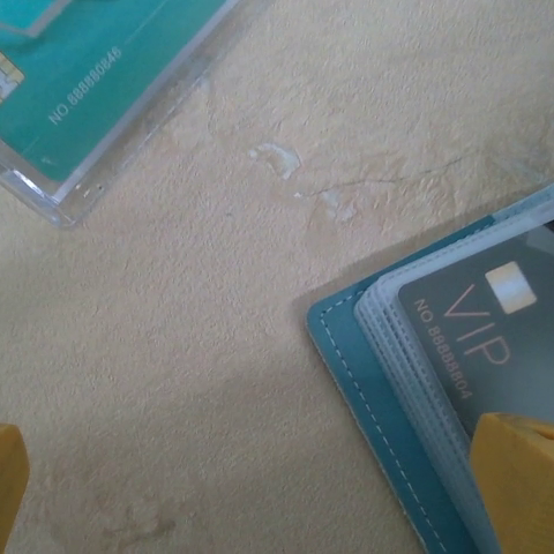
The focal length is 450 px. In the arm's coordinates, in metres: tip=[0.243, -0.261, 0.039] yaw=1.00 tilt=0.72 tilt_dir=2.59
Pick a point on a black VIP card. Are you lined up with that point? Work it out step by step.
Black VIP card: at (513, 322)
Where the gripper would land if lowered straight down: (245, 430)
Error right in the image ≈ 0.064 m
Error up in the image ≈ 0.026 m
Image right, in the arm's axes = (cos(yaw), sin(yaw)) = (cos(1.00), sin(1.00)) = (0.540, 0.841)
Image up, in the arm's axes = (-sin(yaw), cos(yaw)) = (-0.841, 0.540)
Move = error right * image right + error up * image up = 0.064 * (0.540, 0.841) + 0.026 * (-0.841, 0.540) = (0.013, 0.068) m
Target = tip + move = (0.243, -0.261) + (0.013, 0.068) = (0.256, -0.193) m
Distance to move = sqrt(0.013^2 + 0.068^2) = 0.069 m
Lined up (within 0.02 m)? 0.069 >= 0.02, so no
